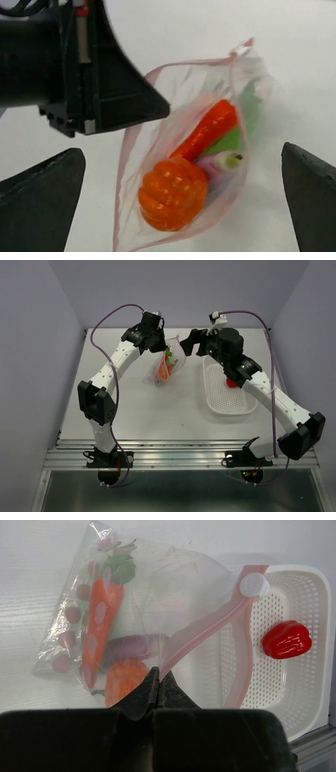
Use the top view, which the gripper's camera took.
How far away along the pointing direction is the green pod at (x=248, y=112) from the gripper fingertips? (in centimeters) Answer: Roughly 24.8cm.
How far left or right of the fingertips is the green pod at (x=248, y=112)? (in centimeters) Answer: 8.9cm to the right, roughly.
